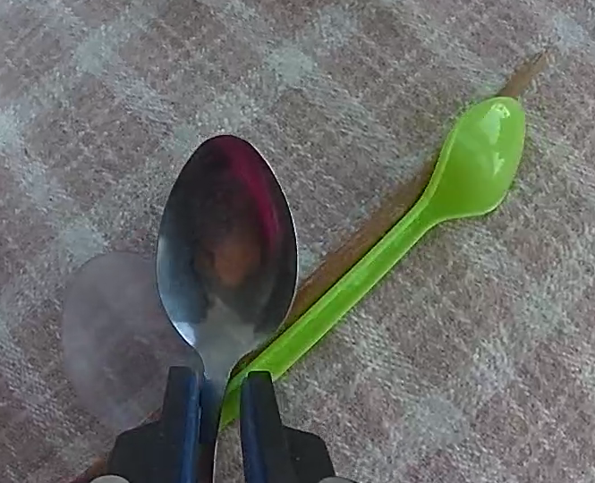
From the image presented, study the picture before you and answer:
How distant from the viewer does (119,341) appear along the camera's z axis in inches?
5.47

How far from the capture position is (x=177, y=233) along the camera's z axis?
4.81 inches

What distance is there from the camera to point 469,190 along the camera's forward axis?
0.138m

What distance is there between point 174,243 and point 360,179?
0.173 ft

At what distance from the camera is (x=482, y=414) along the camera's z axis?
0.131 metres

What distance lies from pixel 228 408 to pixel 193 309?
27mm

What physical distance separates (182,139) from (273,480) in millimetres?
100

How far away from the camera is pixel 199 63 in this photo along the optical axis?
0.154m

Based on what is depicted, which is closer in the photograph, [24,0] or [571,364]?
[571,364]

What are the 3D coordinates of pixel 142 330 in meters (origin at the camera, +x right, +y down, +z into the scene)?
(-0.040, 0.024, 0.139)

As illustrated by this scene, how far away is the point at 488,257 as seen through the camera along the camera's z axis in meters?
0.139

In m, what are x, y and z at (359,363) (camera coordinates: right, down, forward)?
(0.016, 0.030, 0.135)

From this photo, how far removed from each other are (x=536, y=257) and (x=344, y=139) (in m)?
0.061

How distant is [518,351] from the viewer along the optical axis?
0.440ft

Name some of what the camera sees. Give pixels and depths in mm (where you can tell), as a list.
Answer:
- clear plastic spoon (105, 323)
- metal spoon (227, 234): 121 mm
- green plastic spoon (427, 207): 139 mm

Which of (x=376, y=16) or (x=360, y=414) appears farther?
(x=376, y=16)

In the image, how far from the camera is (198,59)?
0.508 ft
